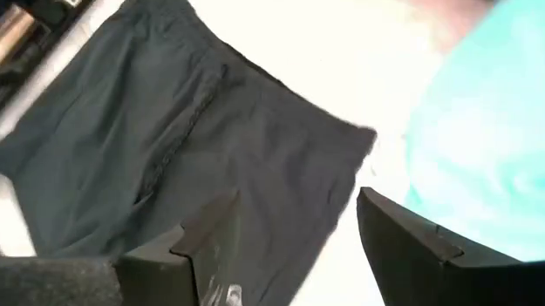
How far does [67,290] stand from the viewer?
0.036 meters

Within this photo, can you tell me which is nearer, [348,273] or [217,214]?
[217,214]

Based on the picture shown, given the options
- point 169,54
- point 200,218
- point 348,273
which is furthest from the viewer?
point 169,54

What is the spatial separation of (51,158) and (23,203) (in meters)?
0.081

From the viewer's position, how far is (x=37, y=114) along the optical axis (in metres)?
0.462

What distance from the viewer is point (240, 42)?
43.2 centimetres

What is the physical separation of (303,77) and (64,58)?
0.443 m

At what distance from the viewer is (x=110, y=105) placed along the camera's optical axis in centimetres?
43.1

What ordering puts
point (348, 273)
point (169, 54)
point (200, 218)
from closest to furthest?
point (200, 218) → point (348, 273) → point (169, 54)

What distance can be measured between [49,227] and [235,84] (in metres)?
0.341

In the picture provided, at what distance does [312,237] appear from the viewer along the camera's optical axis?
33.8 centimetres

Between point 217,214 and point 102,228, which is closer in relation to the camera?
point 217,214

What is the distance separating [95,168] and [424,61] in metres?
0.478

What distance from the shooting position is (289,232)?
0.344 meters

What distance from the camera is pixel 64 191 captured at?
1.373 feet

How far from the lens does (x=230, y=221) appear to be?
0.277 feet

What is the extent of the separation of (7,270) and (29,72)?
26.05 inches

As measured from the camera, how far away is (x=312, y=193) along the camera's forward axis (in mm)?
350

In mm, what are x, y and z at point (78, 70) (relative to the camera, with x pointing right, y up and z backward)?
(-329, 140, -471)

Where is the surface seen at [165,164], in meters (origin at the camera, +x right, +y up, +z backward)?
(-0.150, -0.016, -0.393)

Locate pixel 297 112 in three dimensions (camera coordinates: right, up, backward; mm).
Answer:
(34, 56, -382)

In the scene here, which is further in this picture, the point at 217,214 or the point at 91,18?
the point at 91,18

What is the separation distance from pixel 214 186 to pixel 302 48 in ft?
0.758
